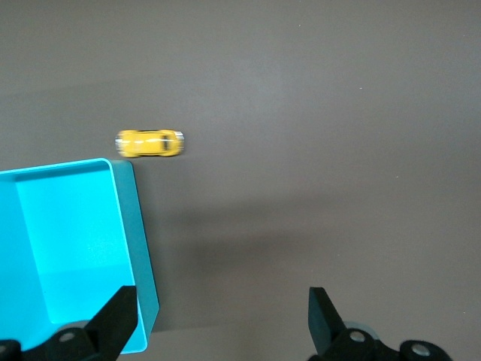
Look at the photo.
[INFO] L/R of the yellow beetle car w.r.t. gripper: left
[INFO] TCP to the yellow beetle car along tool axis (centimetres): 35.7
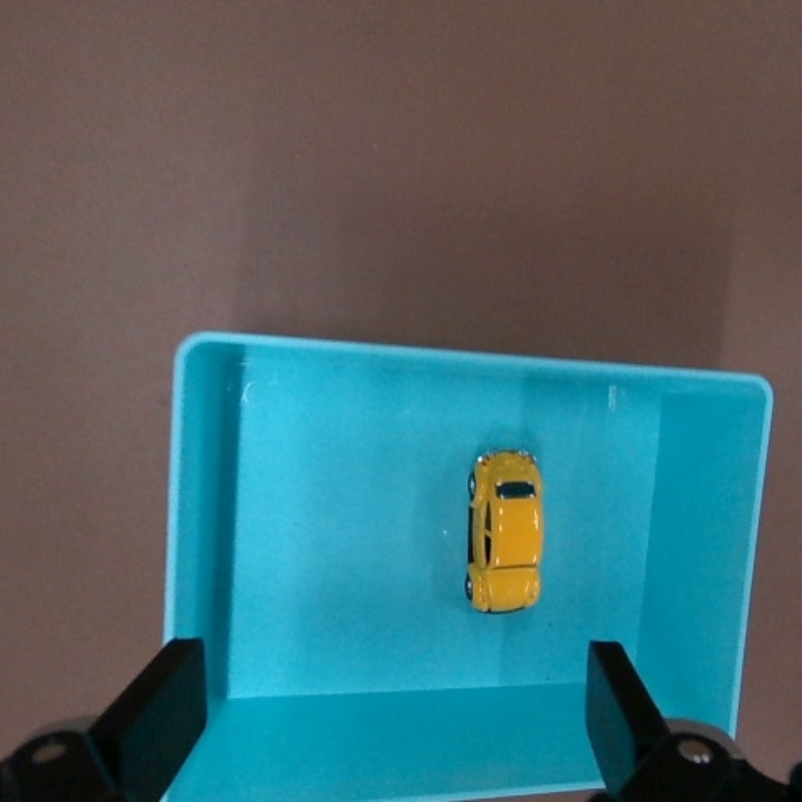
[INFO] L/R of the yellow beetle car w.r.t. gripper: right
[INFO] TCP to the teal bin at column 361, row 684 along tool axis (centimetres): 25.0
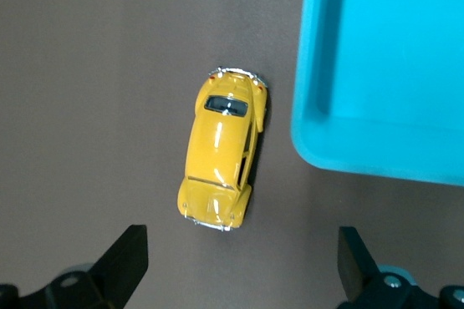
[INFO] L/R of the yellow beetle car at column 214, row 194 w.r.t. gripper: left
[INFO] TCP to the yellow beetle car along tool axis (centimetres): 4.0
